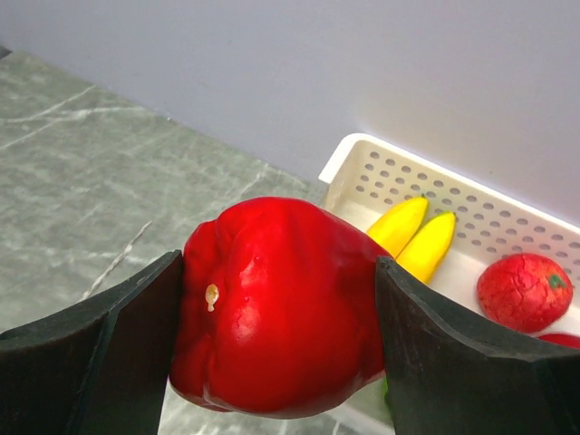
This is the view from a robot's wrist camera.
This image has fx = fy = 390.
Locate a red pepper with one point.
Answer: <268, 326>
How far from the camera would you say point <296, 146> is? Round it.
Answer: Looks like 0.38 m.
